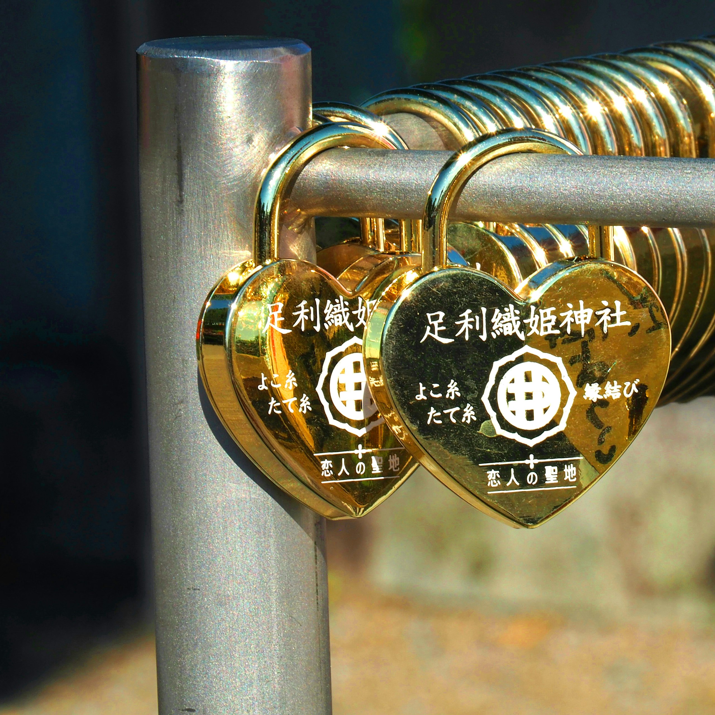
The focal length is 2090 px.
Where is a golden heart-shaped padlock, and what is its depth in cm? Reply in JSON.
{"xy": [516, 361], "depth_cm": 40.5}
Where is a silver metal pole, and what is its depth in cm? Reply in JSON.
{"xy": [635, 190], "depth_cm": 39.1}
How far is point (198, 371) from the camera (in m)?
0.43
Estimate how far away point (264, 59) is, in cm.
42.0
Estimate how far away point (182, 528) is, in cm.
43.7
